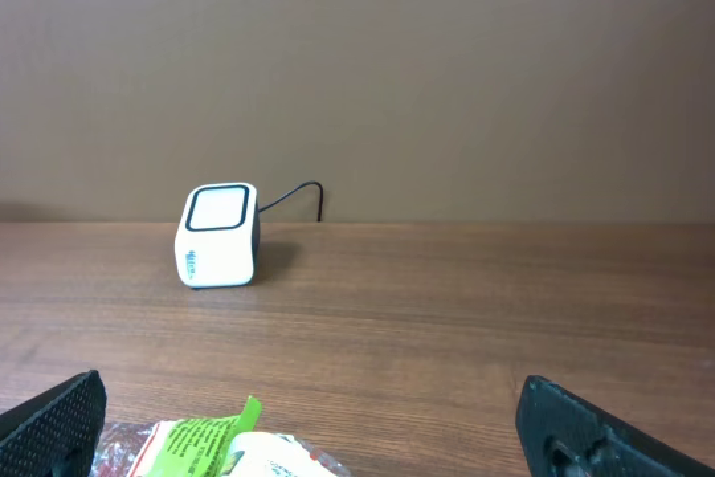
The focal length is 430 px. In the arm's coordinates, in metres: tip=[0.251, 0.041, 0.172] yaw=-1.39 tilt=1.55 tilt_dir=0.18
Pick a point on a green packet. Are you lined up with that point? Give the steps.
Green packet: pixel (187, 445)
Spot straight below the gripper: below the picture
Error right in the picture: about -0.090 m
Error up in the picture: about 0.111 m
Picture right, in the arm's axes = (cos(yaw), sin(yaw)) = (cos(-1.39), sin(-1.39)) = (0.180, -0.984)
Picture up, in the arm's axes = (-sin(yaw), cos(yaw)) = (0.984, 0.180)
Move = error right * picture right + error up * picture up = -0.090 * (0.180, -0.984) + 0.111 * (0.984, 0.180) = (0.093, 0.109) m
New position = tip + move = (0.251, 0.041) + (0.093, 0.109) = (0.344, 0.150) m
Distance to move = sqrt(0.093^2 + 0.109^2) = 0.143 m
Lined up (within 0.02 m)? 0.143 >= 0.02, so no
